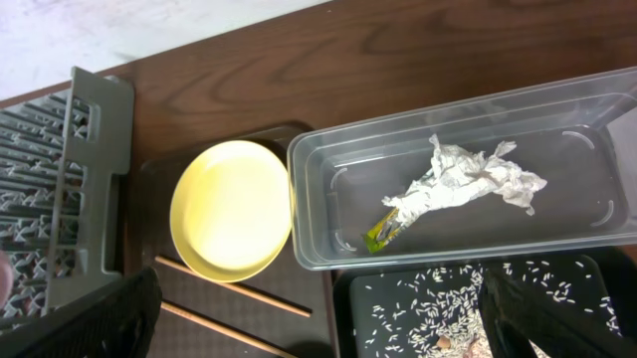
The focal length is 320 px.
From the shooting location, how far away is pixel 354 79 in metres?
0.431

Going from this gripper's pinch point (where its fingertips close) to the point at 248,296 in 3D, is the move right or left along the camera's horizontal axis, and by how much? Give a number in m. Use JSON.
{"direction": "left", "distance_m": 0.085}

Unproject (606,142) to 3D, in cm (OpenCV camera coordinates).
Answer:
(29.1, -3.5, 31.9)

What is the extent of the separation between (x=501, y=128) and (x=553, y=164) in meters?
0.064

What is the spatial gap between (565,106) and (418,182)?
15.9 cm

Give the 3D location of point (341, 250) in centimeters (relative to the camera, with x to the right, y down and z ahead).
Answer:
(3.1, 8.6, 38.1)

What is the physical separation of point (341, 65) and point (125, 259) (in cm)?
42.5

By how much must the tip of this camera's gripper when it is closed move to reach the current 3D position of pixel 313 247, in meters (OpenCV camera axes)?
(-0.002, 0.032, 0.215)

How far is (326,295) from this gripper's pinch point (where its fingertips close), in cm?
30.4

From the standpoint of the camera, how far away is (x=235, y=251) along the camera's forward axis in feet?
1.402

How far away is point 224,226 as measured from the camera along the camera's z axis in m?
0.440

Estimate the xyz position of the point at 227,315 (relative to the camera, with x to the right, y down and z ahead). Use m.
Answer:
(-0.113, 0.178, 0.413)

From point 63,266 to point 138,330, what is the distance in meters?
0.434

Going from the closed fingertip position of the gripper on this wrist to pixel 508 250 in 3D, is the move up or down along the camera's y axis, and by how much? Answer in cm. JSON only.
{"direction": "down", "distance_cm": 3.0}

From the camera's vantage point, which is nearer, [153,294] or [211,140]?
[153,294]

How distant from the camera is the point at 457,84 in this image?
388mm

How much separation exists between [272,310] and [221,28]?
428mm

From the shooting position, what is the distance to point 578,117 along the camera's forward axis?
324 millimetres

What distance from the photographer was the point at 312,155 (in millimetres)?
343

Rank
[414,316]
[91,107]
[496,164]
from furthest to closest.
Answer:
[91,107]
[414,316]
[496,164]

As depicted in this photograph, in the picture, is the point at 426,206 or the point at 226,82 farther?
the point at 226,82

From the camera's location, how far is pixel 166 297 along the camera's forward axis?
1.461 feet

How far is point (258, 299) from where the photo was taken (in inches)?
15.94

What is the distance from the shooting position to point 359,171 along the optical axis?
0.396 metres

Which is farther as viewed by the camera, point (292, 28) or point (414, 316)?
point (292, 28)

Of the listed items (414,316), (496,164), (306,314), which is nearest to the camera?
(496,164)

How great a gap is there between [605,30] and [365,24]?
0.886ft
